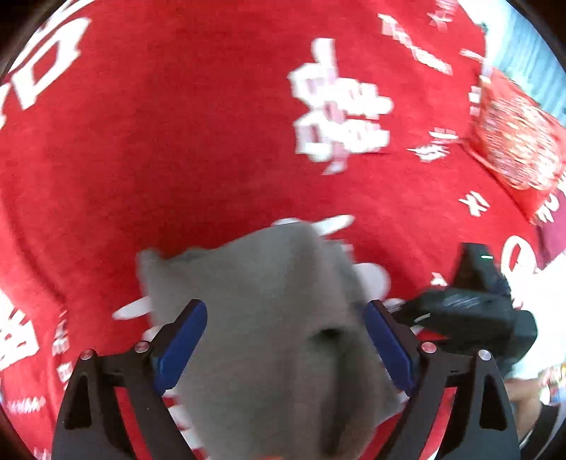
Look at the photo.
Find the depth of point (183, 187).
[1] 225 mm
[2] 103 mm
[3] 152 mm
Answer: [1]
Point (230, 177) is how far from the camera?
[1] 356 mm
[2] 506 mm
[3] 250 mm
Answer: [3]
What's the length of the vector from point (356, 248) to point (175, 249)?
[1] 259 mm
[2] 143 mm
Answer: [1]
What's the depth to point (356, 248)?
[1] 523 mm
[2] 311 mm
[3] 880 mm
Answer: [2]
